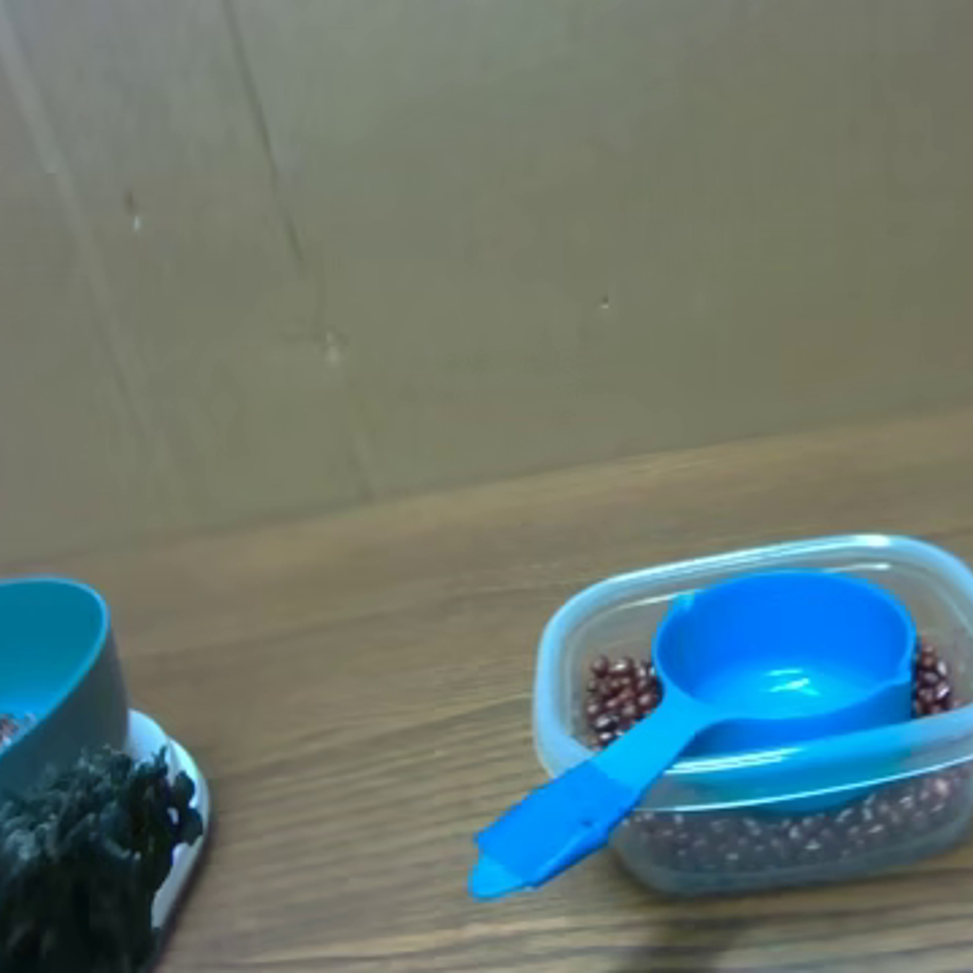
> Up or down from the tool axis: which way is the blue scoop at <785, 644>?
down
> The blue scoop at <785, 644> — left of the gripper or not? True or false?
False
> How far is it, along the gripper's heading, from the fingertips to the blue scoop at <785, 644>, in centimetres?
20.7
